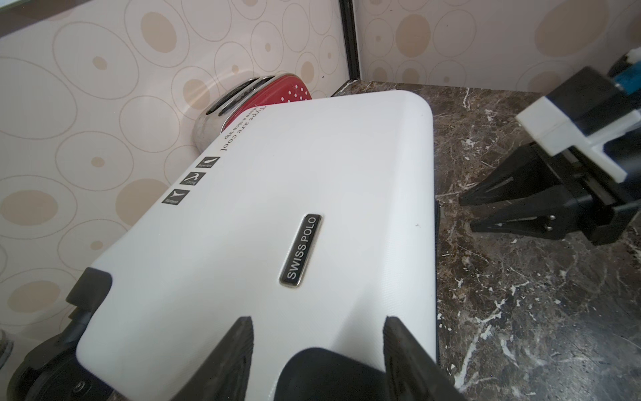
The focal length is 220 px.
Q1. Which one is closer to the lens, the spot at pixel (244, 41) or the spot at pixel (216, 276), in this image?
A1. Of the spot at pixel (244, 41) and the spot at pixel (216, 276), the shallower in depth is the spot at pixel (216, 276).

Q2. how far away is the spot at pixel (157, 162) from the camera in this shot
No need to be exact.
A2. The distance between the camera and the spot at pixel (157, 162) comes out to 486 millimetres.

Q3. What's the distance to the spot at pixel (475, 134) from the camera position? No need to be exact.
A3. The estimated depth of the spot at pixel (475, 134) from the camera is 488 millimetres.

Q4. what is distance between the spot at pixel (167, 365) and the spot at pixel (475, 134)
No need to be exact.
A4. The spot at pixel (167, 365) and the spot at pixel (475, 134) are 603 millimetres apart.

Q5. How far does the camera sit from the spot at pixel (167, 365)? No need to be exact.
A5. From where the picture was taken, the spot at pixel (167, 365) is about 127 millimetres away.

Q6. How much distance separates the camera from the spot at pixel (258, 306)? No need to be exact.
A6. The camera sees the spot at pixel (258, 306) at a depth of 133 millimetres.

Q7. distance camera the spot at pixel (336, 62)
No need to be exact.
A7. The spot at pixel (336, 62) lies at roughly 784 millimetres from the camera.

